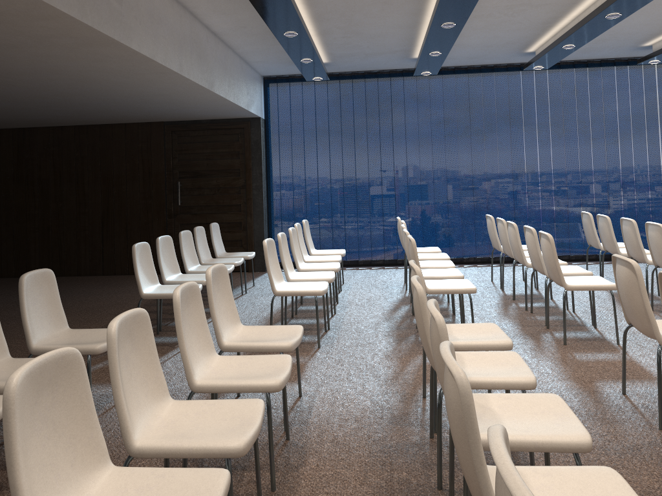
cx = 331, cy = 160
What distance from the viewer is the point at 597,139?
8820 millimetres

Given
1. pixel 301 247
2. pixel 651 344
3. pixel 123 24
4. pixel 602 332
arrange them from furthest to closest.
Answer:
pixel 301 247, pixel 602 332, pixel 651 344, pixel 123 24

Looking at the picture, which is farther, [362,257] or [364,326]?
[362,257]

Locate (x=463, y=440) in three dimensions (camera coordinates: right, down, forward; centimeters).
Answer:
(35, 74, 149)

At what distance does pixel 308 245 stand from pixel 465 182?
304cm

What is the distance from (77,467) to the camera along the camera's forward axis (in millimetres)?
1772

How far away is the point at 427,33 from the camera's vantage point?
19.8ft

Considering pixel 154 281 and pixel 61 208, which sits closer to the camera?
pixel 154 281

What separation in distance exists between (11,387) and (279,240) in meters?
3.96

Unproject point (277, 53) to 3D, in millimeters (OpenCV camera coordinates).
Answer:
(-725, -1451, 7702)

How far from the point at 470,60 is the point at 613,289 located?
187 inches

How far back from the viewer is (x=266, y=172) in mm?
9304

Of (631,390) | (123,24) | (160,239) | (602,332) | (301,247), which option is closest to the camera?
(631,390)

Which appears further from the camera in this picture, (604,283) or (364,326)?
(364,326)

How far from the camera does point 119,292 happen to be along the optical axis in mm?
7651

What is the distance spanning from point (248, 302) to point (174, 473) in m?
4.93

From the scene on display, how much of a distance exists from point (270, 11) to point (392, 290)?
12.6 feet

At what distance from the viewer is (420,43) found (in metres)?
7.40

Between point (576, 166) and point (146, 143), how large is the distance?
269 inches

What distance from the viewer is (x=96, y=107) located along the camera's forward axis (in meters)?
7.35

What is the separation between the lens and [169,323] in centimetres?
581

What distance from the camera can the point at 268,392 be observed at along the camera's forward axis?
262 cm

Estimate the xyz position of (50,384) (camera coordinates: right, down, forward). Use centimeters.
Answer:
(-86, 69, 175)
